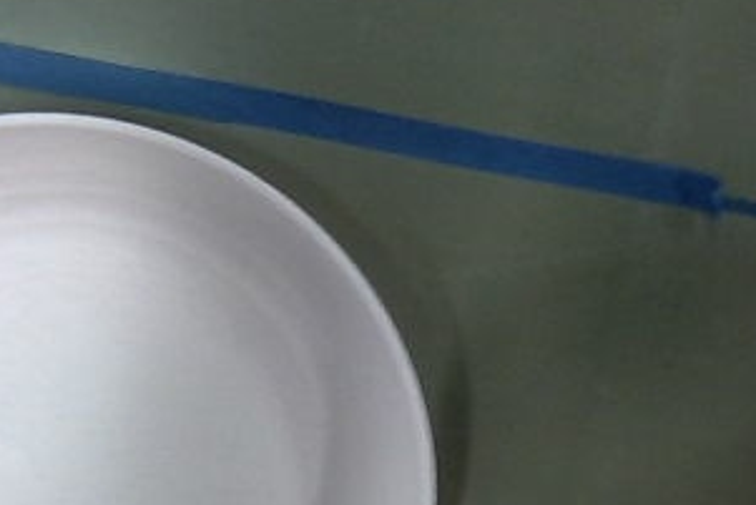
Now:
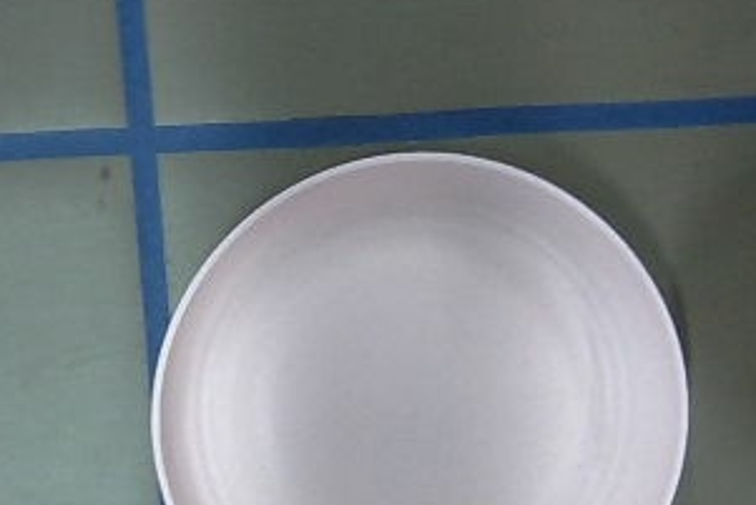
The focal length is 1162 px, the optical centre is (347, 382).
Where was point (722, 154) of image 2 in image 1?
[562, 227]
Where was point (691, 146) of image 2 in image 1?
[524, 207]
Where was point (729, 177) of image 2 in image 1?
[566, 260]
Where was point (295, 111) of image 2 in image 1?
out of view
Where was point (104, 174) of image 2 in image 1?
out of view
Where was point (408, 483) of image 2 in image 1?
out of view
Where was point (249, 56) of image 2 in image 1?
out of view
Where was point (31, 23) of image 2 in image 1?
out of view
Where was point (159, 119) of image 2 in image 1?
out of view
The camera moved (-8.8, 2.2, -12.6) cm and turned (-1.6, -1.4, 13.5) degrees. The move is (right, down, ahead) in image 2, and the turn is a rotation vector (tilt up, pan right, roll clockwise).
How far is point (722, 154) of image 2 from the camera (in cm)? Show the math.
Same point in image 1: (562, 227)
Lens distortion: small
Without the rotation = (562, 227) rotated by (1.6, 1.4, -13.5) degrees = (546, 144)
Shift in x = 546 - 722 = -176 px
Pixels from centre = 546 - 347 = 199 px
Depth = (focal length · move right - pixels from centre · move ahead) / shift = (1162 · (-8.8) - 199 · (-12.6)) / (-176) = (-10225.6 - (-2507.4)) / (-176) = -7718.2 / (-176) = 43.9 cm
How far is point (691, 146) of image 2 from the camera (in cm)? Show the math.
Same point in image 1: (524, 207)
Lens distortion: small
Without the rotation = (524, 207) rotated by (1.6, 1.4, -13.5) degrees = (504, 133)
Shift in x = 504 - 691 = -187 px
Pixels from centre = 504 - 347 = 157 px
Depth = (focal length · move right - pixels from centre · move ahead) / shift = (1162 · (-8.8) - 157 · (-12.6)) / (-187) = (-10225.6 - (-1978.2)) / (-187) = -8247.4 / (-187) = 44.1 cm
